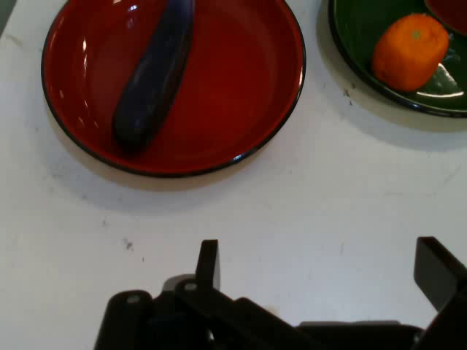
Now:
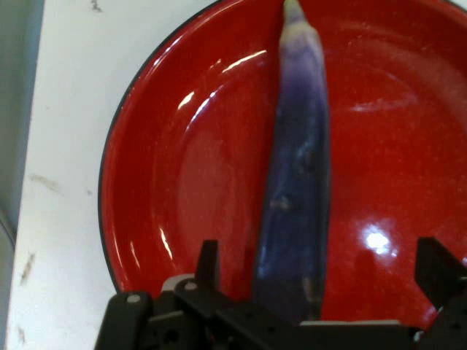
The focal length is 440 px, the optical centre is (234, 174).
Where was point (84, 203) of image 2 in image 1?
[36, 55]
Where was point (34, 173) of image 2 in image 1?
[9, 33]
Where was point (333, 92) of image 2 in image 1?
[200, 21]
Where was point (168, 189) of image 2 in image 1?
[89, 53]
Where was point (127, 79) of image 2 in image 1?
out of view
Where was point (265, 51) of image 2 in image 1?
out of view
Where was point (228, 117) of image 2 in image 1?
[136, 23]
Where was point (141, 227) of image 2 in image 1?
[68, 66]
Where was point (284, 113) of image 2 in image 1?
[163, 14]
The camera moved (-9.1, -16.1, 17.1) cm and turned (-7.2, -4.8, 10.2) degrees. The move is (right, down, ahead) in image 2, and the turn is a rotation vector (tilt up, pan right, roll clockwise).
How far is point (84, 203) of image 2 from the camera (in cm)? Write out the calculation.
Match in image 1: (36, 55)
Lens distortion: small
Without the rotation = (36, 55) rotated by (7.2, 4.8, -10.2) degrees = (50, 34)
Disparity in y = 34 - 203 = -169 px
Pixels from centre = 34 - 174 = -140 px
Depth = (focal length × move down - pixels from centre × move ahead) / disparity = (440 × (-16.1) - (-140) × 17.1) / (-169) = (-7084 - (-2394)) / (-169) = -4690 / (-169) = 27.8 cm
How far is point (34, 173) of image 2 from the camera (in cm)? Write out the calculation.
Match in image 1: (9, 33)
Lens distortion: small
Without the rotation = (9, 33) rotated by (7.2, 4.8, -10.2) degrees = (19, 17)
Disparity in y = 17 - 173 = -156 px
Pixels from centre = 17 - 174 = -157 px
Depth = (focal length × move down - pixels from centre × move ahead) / disparity = (440 × (-16.1) - (-157) × 17.1) / (-156) = (-7084 - (-2684.7)) / (-156) = -4399.3 / (-156) = 28.2 cm
